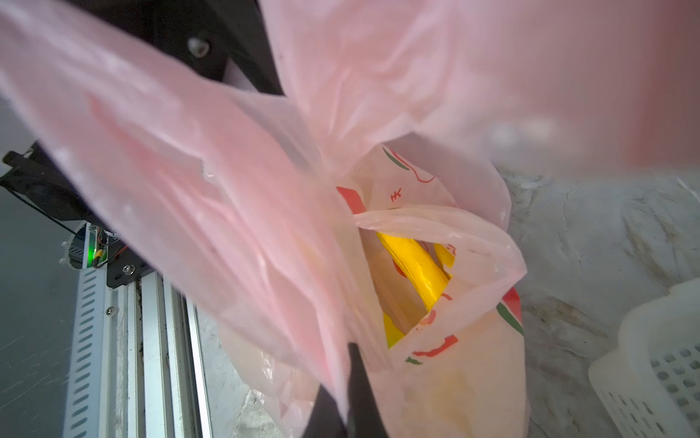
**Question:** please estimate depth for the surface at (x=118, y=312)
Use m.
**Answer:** About 0.320 metres

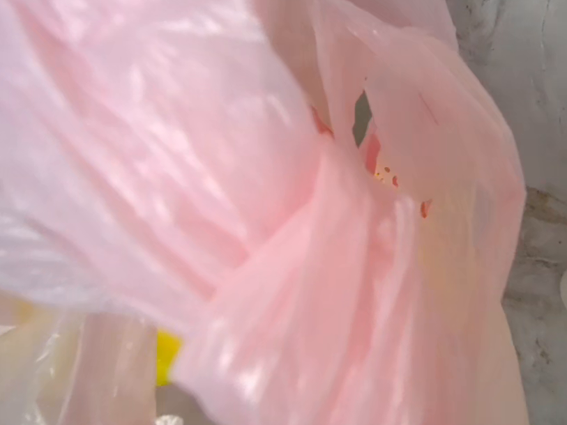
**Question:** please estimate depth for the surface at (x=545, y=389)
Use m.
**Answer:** About 0.281 metres

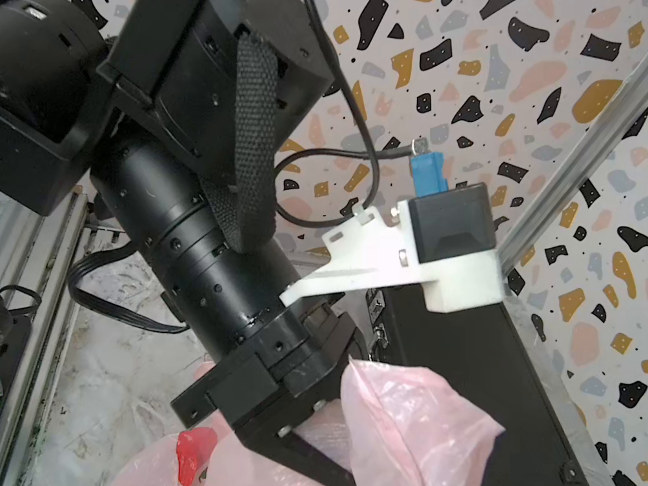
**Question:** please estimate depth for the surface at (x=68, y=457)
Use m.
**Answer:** About 0.393 metres

